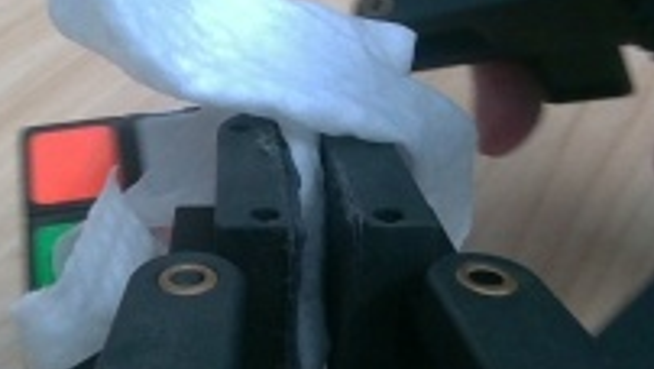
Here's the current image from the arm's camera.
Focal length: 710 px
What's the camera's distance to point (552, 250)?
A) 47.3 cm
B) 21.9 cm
B
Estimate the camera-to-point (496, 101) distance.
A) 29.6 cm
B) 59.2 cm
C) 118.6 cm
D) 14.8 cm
D
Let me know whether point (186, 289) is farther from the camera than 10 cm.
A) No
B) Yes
A
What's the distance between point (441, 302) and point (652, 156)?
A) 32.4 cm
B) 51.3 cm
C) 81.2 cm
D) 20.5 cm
D
